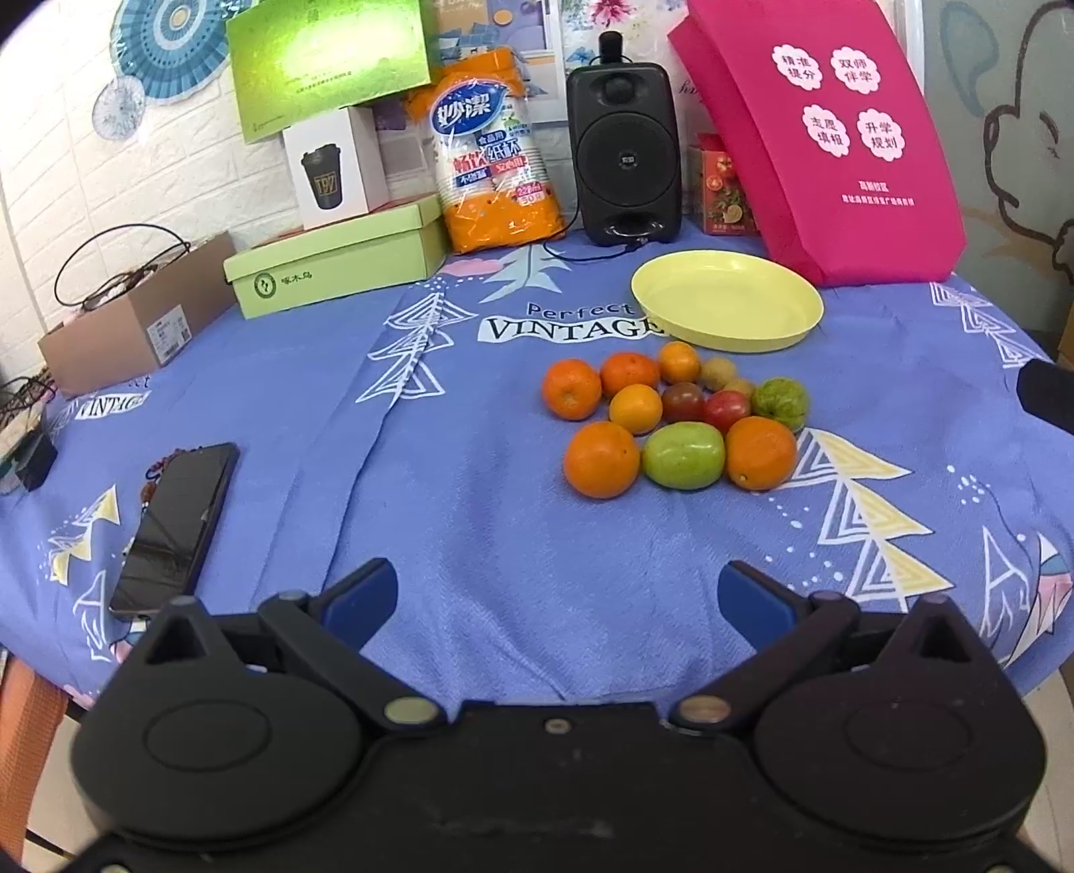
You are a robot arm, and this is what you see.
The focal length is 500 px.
The Euclidean distance from the black phone at x=175, y=526 to the green guava at x=780, y=401 measures 42.1 centimetres.
Of the black phone and the black speaker, the one farther from the camera is the black speaker.
From the image, the width of the green apple is estimated at 4.6 centimetres.
As for the empty yellow plate and the green guava, the farther away is the empty yellow plate.
